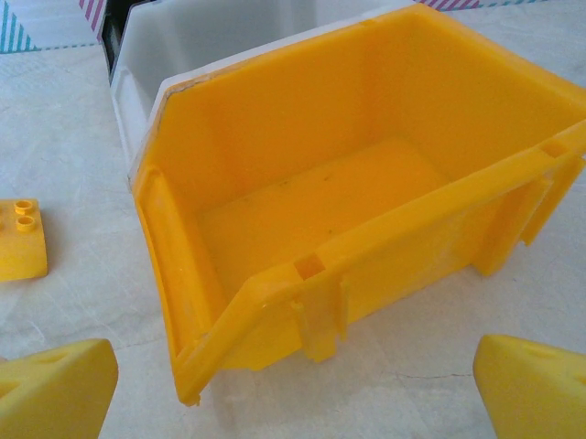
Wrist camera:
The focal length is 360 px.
Q1. For the gripper to line up with the yellow bin at x=366, y=247, what vertical move in the tool frame is needed? [mm] Roughly is fine. Answer in a sentence.
A1. To line the gripper up with the yellow bin at x=366, y=247 in its own frame, it must move 21mm up.

Q2. Which way and how far, horizontally and vertically, to line the fingers up with the white bin at x=201, y=37? [mm] Roughly is fine. Answer in a sentence.
A2. Getting the TCP in line with the white bin at x=201, y=37 takes 65mm to the left and 78mm up.

Q3. Compute the lateral displacement of the yellow bin at x=366, y=247 from the center of the fingertips. [mm] Roughly is fine. Answer in a sentence.
A3. The side offset from the fingertips to the yellow bin at x=366, y=247 works out to 20mm to the right.

Q4. How much reach is still needed along the approach axis to get level with the yellow bin at x=366, y=247? [mm] Roughly is fine. Answer in a sentence.
A4. In the pointing direction, the distance still to close between the jaws and the yellow bin at x=366, y=247 is 20mm.

Q5. Along the approach direction, how far is the white bin at x=201, y=37 past the fingertips? [mm] Roughly is fine. Answer in a sentence.
A5. Along the tool axis, the white bin at x=201, y=37 sits beyond the tool tip by 222mm.

